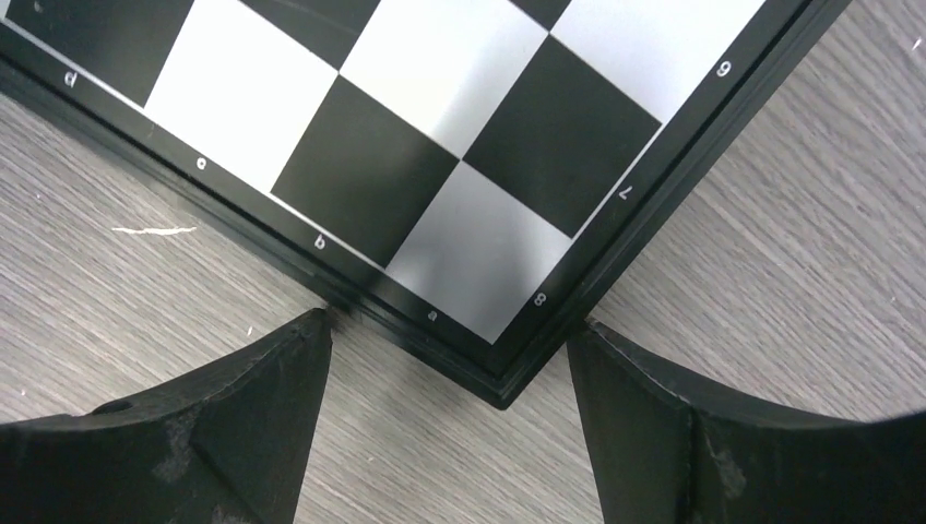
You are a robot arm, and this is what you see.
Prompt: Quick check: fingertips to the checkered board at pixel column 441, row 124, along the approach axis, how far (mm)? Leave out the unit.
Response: 17

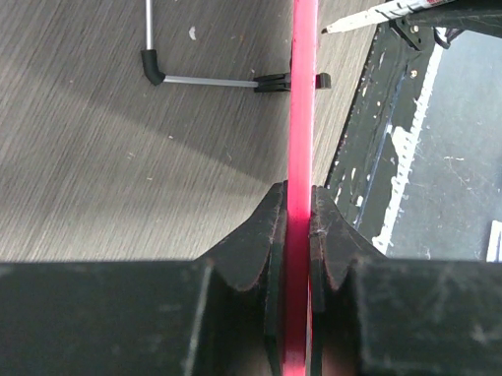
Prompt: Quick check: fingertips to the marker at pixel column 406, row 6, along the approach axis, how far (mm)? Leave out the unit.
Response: 136

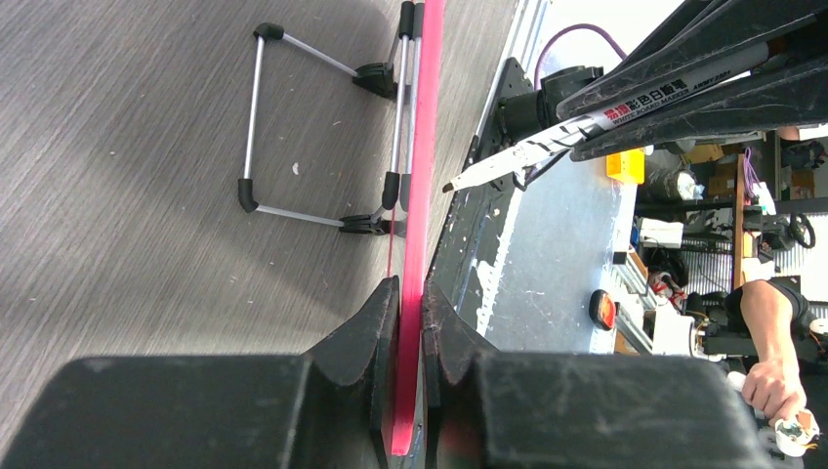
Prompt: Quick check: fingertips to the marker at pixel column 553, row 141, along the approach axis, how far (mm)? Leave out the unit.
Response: 43

